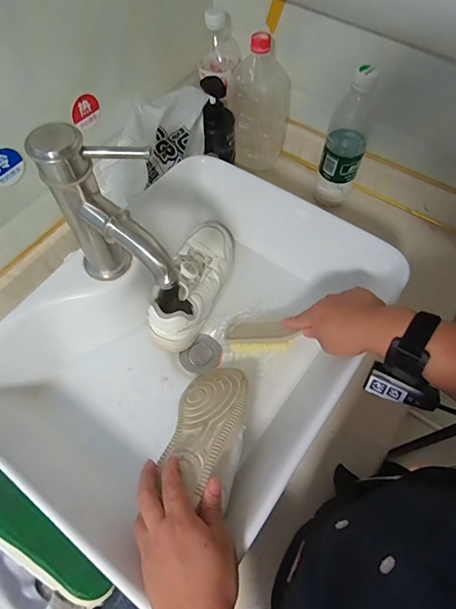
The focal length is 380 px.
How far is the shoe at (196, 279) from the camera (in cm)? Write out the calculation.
Opposite edges: (224, 226), (158, 346)
Physical span parallel to the image plane ≈ 20.1 cm
Span in pixels = √((224 - 158)² + (346 - 226)²) = 137 px
Distance = focal length · physical span / span in pixels = 380 · 20.1 / 137 = 55.8 cm
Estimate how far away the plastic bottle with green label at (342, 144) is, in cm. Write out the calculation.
Opposite edges: (365, 64), (329, 207)
Physical span parallel to the image plane ≈ 23.7 cm
Span in pixels = √((365 - 329)² + (207 - 64)²) = 147 px
Distance = focal length · physical span / span in pixels = 380 · 23.7 / 147 = 61.3 cm
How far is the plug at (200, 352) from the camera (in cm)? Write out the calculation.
Opposite edges: (186, 370), (218, 341)
Physical span parallel to the image plane ≈ 6.1 cm
Span in pixels = √((218 - 186)² + (370 - 341)²) = 43 px
Distance = focal length · physical span / span in pixels = 380 · 6.1 / 43 = 53.9 cm
